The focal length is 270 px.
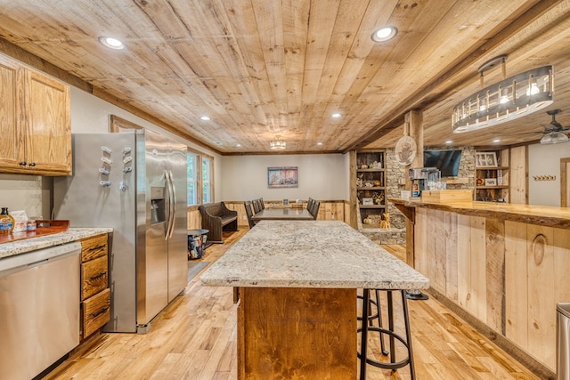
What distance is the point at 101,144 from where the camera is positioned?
2.37 metres

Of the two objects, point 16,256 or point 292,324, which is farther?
point 16,256

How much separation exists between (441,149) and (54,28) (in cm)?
792

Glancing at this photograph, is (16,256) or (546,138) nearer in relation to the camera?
(16,256)

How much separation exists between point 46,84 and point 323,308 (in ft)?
8.64

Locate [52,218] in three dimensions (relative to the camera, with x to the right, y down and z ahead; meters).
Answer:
(-2.08, 0.26, 2.41)

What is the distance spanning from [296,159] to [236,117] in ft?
14.5

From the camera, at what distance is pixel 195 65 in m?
2.43

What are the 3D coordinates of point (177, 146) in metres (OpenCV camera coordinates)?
(-1.20, -0.49, 3.02)

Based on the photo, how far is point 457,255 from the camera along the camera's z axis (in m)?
2.64

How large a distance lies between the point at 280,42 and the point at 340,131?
3.48m

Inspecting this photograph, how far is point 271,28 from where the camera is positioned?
6.21 ft

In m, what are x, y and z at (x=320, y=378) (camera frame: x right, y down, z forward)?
(0.15, 0.82, 1.17)

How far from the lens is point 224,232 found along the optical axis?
25.0ft

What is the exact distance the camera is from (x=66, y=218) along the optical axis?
93.6 inches

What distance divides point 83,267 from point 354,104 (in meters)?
3.41

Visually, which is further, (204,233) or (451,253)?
(204,233)

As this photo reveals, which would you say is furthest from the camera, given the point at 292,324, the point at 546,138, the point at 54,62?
the point at 546,138

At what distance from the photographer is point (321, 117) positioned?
4.32 metres

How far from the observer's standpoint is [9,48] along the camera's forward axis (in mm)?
2086

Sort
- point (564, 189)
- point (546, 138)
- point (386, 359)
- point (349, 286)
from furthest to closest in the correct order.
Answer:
point (564, 189), point (546, 138), point (386, 359), point (349, 286)

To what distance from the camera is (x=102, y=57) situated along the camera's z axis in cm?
228

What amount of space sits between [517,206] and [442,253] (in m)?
0.94
